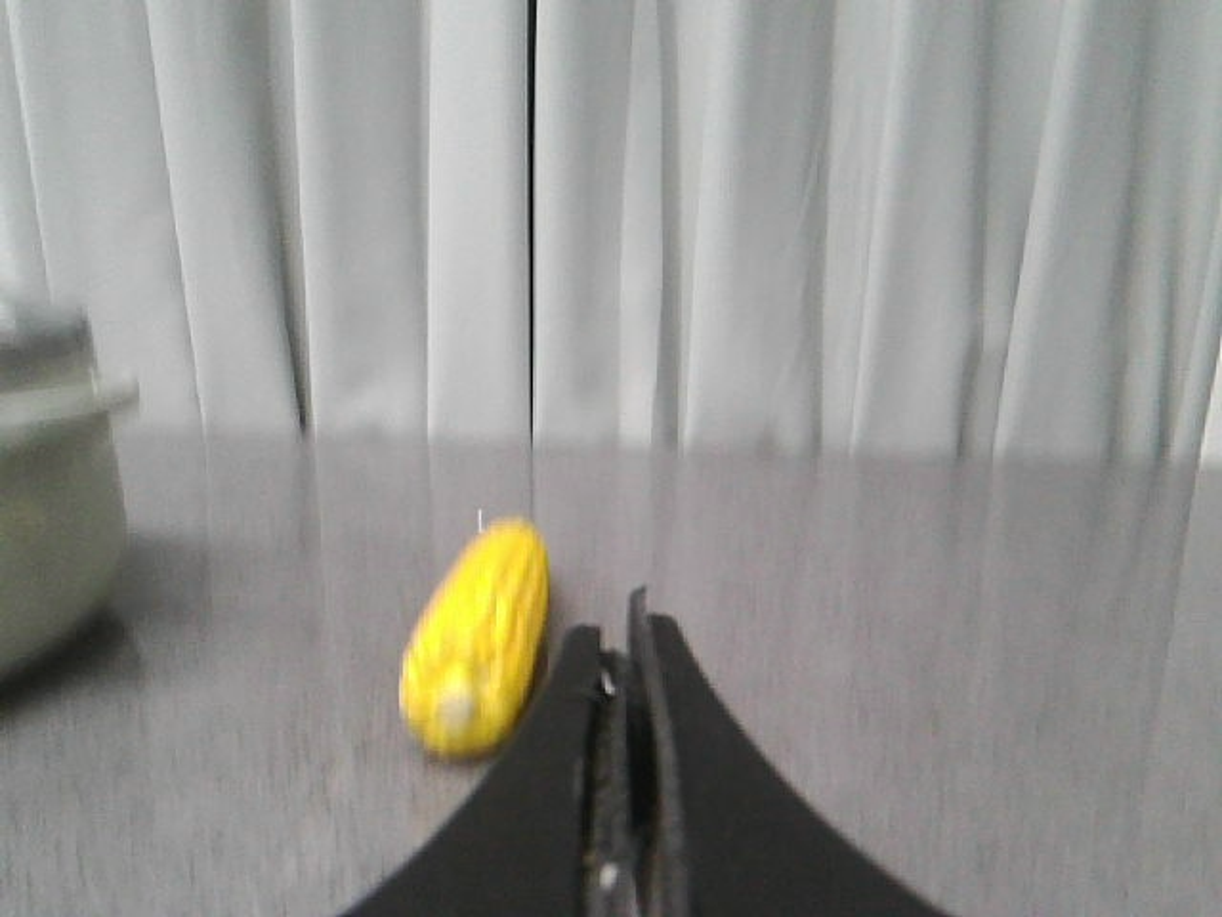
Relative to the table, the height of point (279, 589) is 0.0 cm.
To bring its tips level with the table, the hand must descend 14.9 cm.
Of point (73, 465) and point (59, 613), point (59, 613) is lower.
